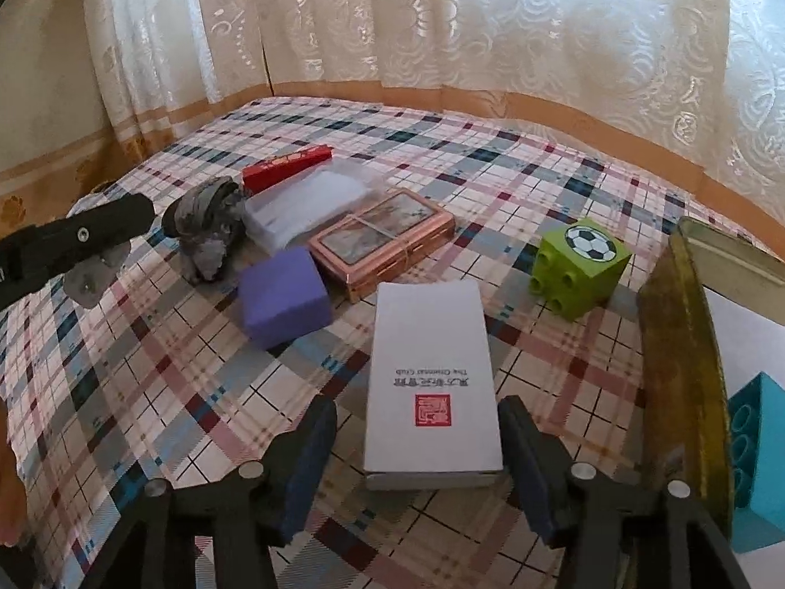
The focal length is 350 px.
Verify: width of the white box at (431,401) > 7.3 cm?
no

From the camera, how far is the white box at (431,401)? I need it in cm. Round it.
11

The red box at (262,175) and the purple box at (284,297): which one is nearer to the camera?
purple box

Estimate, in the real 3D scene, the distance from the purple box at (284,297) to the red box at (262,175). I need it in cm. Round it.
11

